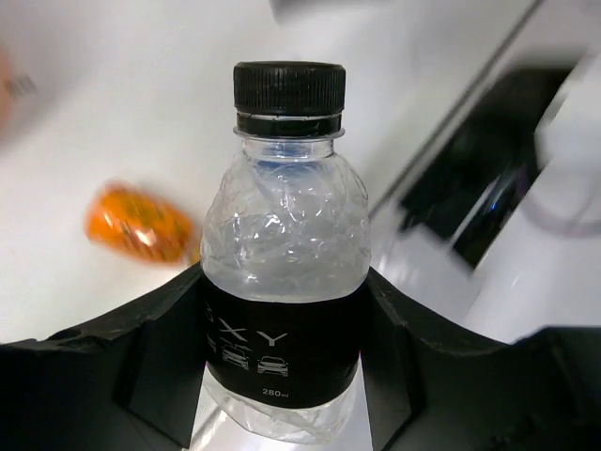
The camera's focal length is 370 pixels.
What's the camera's distance to the point at 236,213? Roughly is fine. Roughly 10 cm from the viewpoint.
Depth to the point at 301,320, please. Roughly is fine. Looks like 10 cm.
From this vantage point, how far off is the point at 376,136? Roughly is fine. I'd estimate 45 cm.
Which one is farther, camera-wise: the point at 49,35 or the point at 498,38? It's the point at 498,38.
Using depth, how far is the point at 462,26 from the point at 301,320? Roughly is fine. About 53 cm, straight-line.
Is it the case that the point at 89,129 is closer to the camera than the point at 462,26? Yes or no? Yes
If I drew a straight line from the point at 49,35 to the point at 376,136, how long would it be? Roughly is fine. approx 40 cm
Next, the distance between the point at 89,129 and the point at 236,213. Roughly is fine. They're about 39 cm apart.
